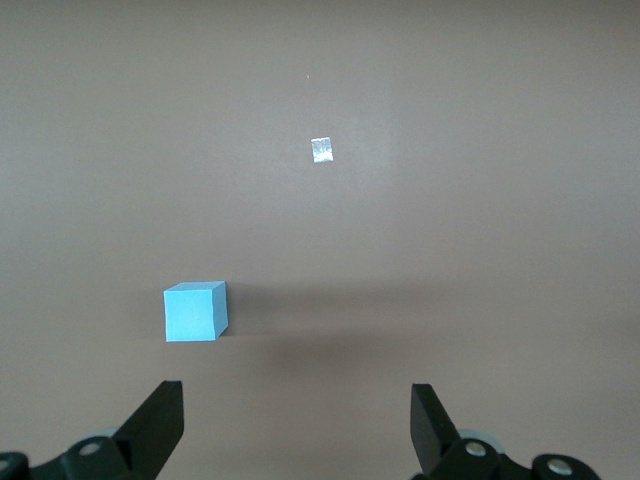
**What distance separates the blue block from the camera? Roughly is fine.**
about 17 inches

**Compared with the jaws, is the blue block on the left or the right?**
left

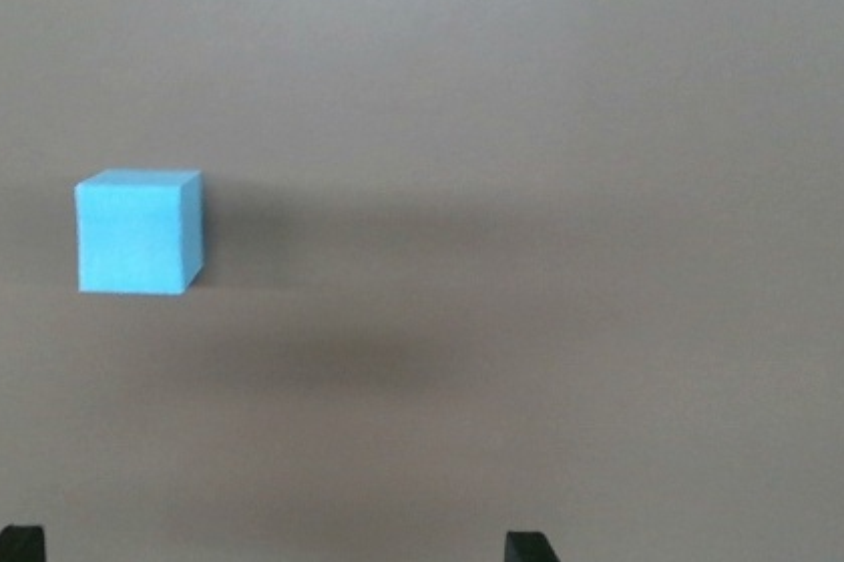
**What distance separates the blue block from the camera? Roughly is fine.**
about 16 inches

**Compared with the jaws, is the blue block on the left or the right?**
left

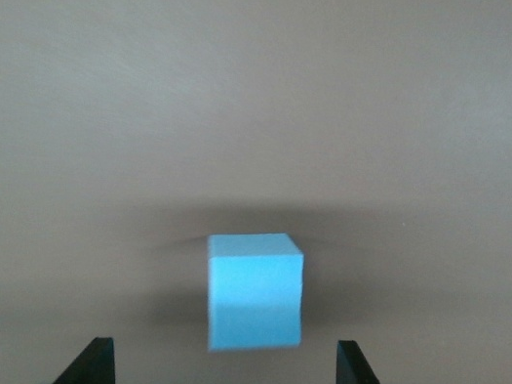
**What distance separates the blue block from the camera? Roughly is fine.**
about 8 inches

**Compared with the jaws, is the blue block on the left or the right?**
right

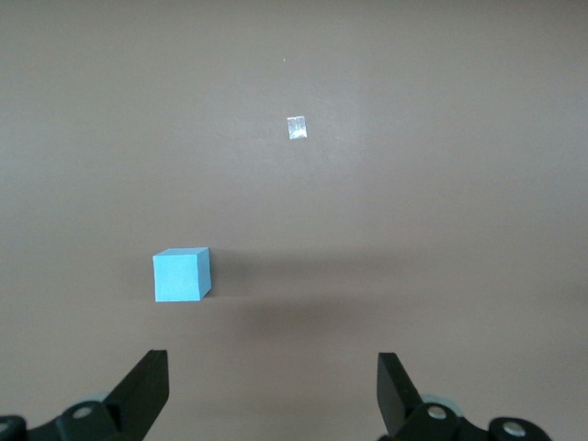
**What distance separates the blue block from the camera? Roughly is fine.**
about 18 inches

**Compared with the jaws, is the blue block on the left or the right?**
left

